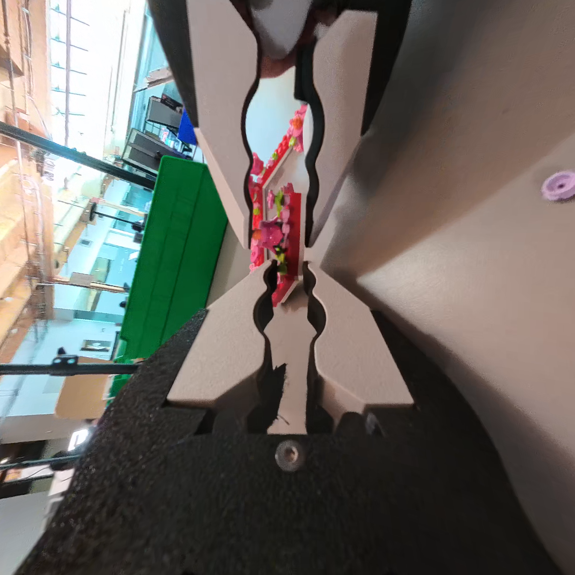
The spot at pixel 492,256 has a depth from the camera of 3 inches.
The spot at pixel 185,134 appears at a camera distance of 55 inches.
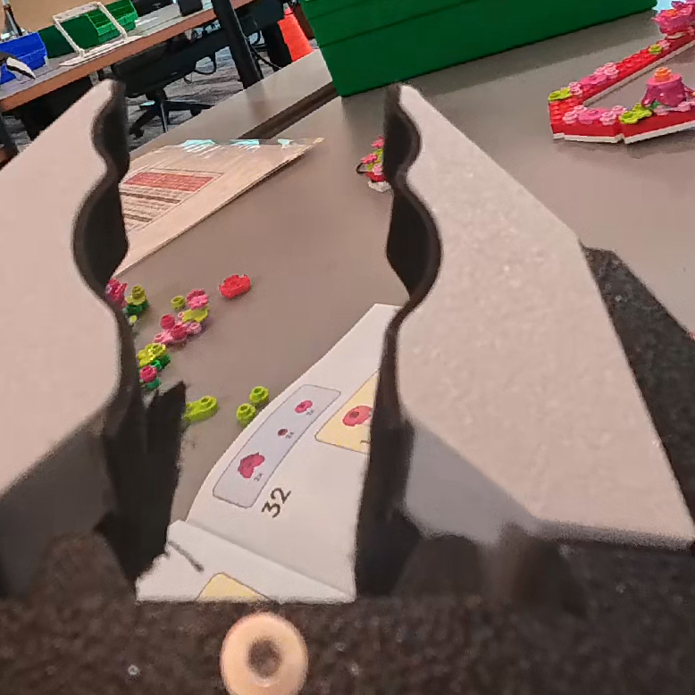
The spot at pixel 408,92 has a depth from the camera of 5 inches.
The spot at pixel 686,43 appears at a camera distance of 18 inches.
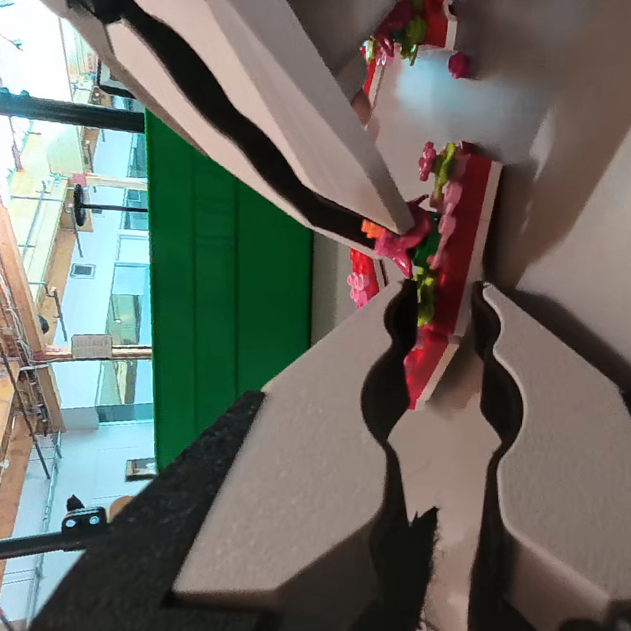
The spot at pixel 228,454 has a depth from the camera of 3 inches.
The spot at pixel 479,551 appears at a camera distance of 6 inches.
